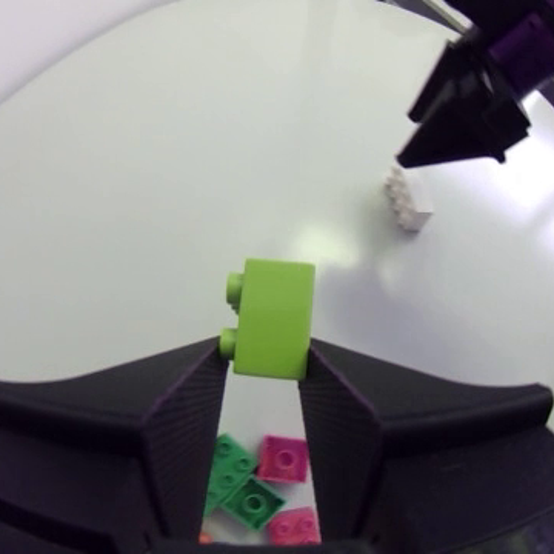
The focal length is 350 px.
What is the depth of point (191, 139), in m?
0.356
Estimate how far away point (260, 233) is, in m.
0.303
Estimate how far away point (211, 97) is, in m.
0.392
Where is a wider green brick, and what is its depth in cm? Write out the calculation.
Pixel: (270, 291)
Opposite edges: (261, 376), (273, 261)
Apparent span = √((273 - 261)² + (376 - 261)²) = 116 px
True span ≈ 3.4 cm
Depth = focal length × true span / apparent span = 350 × 3.4 / 116 = 10.3 cm
